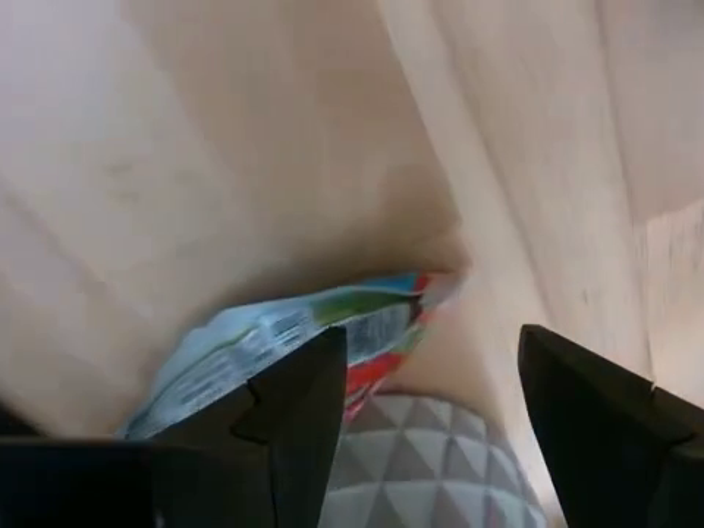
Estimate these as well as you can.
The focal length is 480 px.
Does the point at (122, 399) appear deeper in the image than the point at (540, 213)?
Yes

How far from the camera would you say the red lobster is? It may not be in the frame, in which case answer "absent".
absent

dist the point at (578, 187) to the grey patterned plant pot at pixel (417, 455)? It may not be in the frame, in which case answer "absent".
Approx. 87mm

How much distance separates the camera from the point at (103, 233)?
Approx. 125mm

